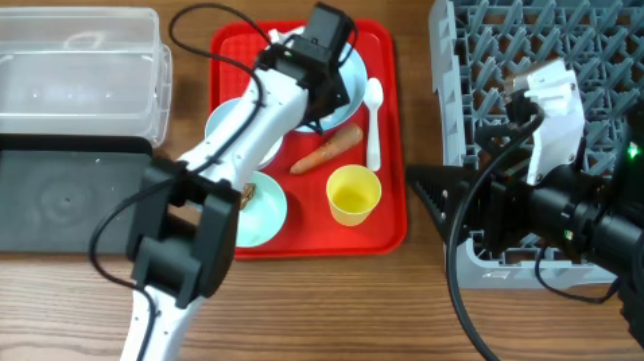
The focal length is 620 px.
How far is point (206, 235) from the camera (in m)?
0.56
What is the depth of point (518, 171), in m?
0.45
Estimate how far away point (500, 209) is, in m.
0.45
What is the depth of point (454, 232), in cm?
47.4
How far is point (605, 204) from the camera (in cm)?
42.8
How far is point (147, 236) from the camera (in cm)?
58.4
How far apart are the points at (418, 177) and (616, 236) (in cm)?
15.5
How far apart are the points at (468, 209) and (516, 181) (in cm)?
4.0
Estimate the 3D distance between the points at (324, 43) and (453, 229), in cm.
35.7
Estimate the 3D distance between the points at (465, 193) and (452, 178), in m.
0.02
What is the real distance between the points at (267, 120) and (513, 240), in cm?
27.4
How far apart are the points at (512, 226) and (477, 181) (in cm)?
5.2
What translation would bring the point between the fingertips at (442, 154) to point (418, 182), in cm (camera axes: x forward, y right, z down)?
-2.9, -2.7, 2.7
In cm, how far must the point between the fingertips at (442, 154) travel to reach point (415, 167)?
5.1
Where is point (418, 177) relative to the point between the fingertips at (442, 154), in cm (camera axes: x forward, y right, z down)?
-3.9, -2.9, 2.4
